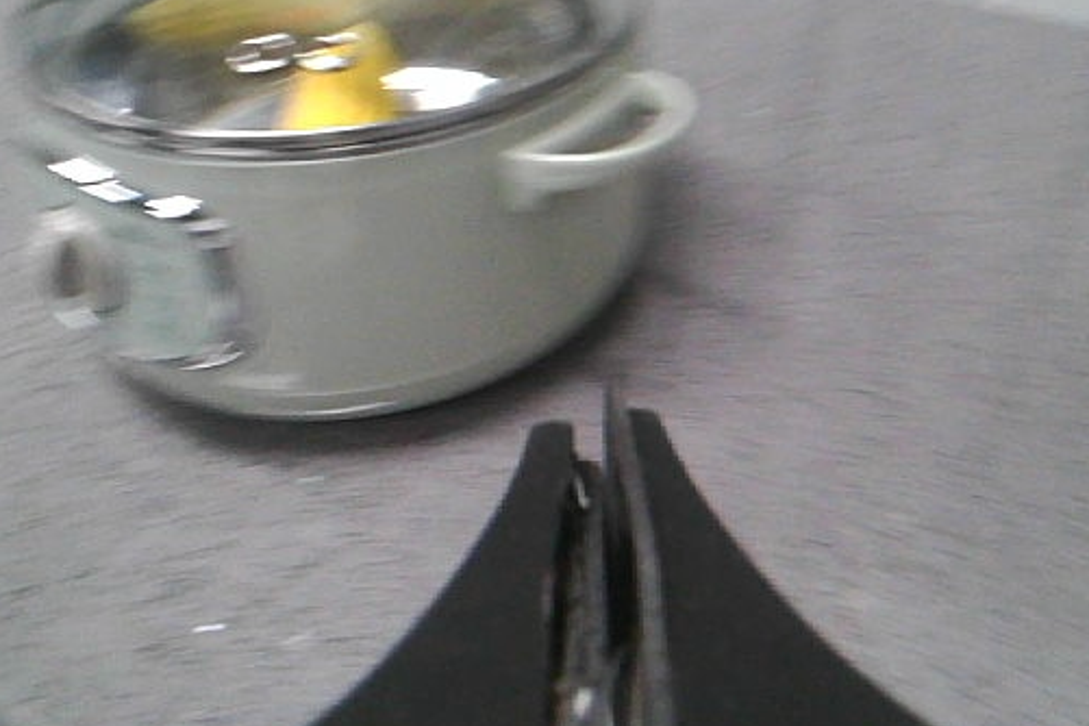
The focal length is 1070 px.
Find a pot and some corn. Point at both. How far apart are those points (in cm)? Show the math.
Pot: pixel (346, 214), depth ≈ 34.4 cm
Corn: pixel (338, 85), depth ≈ 35.1 cm
Gap in the image plane ≈ 4.2 cm
Depth gap = 35.1 − 34.4 = 0.7 cm
Total distance = √(gap in the image plane² + depth gap²) = √(4.2² + 0.7²) = 4.3 cm
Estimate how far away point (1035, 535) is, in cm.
37.5
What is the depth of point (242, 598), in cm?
36.0
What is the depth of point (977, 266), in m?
0.497
